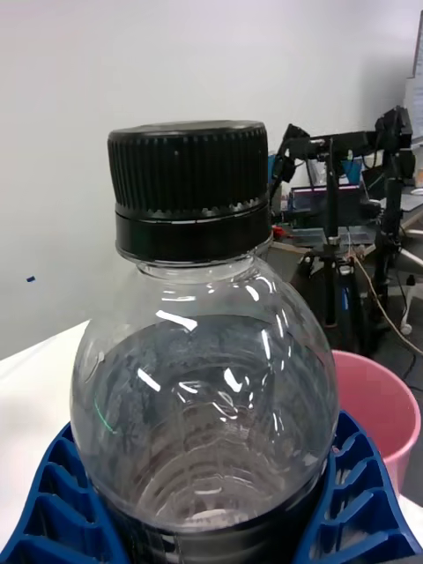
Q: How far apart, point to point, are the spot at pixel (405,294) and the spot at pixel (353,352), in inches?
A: 64.8 in
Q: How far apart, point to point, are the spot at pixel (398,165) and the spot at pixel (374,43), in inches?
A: 100.5 in
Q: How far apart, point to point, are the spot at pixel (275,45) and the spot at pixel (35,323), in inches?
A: 75.9 in
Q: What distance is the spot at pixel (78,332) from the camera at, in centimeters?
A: 96.4 cm
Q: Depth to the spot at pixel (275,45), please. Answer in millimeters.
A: 1918 mm
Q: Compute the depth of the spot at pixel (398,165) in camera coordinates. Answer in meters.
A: 0.720 m
